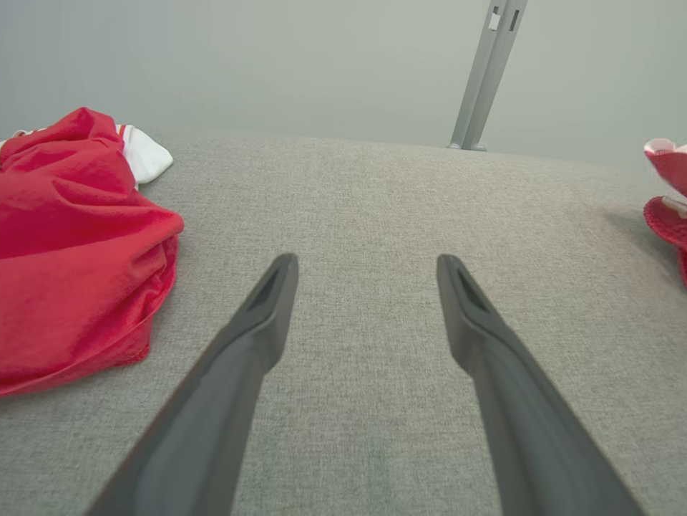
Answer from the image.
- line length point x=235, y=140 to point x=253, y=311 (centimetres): 30
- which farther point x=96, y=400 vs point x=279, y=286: point x=96, y=400
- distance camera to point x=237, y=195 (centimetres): 27
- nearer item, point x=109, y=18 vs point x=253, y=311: point x=253, y=311
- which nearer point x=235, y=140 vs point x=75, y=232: point x=75, y=232
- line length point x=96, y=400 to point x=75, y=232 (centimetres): 8
